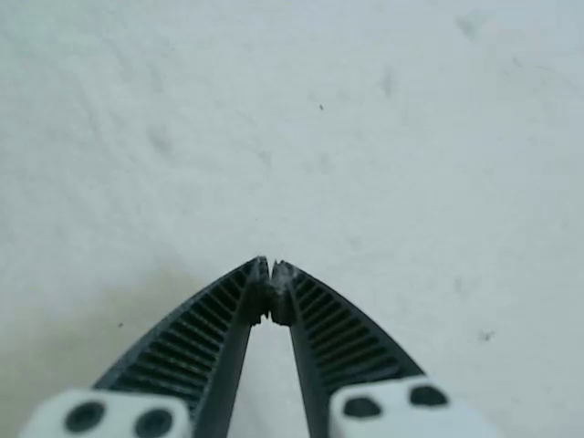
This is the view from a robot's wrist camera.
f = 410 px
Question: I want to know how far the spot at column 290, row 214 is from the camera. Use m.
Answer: 0.158 m

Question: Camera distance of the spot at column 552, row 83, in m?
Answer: 0.199 m

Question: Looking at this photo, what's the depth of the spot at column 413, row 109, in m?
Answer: 0.180 m

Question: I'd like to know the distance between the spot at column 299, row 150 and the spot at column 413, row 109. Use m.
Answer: 0.056 m

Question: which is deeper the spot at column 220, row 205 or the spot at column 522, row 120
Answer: The spot at column 522, row 120

